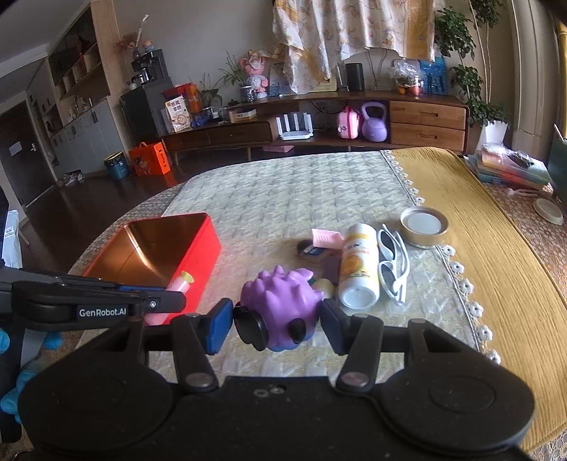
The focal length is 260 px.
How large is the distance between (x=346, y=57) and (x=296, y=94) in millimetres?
490

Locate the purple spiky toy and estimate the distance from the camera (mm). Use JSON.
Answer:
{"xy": [280, 301], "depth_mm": 131}

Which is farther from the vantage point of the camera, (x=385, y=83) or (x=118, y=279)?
(x=385, y=83)

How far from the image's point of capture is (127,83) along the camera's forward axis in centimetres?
222.7

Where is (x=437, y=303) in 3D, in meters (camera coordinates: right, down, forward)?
(0.186, 0.071, 0.262)

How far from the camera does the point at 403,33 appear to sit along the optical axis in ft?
3.832

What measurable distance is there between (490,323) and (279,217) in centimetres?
37.0

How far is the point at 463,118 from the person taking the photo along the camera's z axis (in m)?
1.178

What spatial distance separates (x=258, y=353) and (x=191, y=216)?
0.238 metres

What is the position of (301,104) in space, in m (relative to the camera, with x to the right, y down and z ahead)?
(0.170, -1.037, 1.797)

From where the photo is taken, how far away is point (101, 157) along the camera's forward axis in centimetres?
281.4

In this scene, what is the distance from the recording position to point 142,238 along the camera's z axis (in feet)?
1.468

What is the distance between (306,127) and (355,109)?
425mm

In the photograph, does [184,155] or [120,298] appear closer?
[120,298]

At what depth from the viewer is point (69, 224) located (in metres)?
2.032

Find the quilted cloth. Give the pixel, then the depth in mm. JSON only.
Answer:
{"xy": [283, 198], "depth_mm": 510}

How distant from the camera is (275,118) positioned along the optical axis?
5.933ft

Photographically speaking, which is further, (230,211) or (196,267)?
(230,211)

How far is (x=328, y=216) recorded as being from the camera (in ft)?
1.438
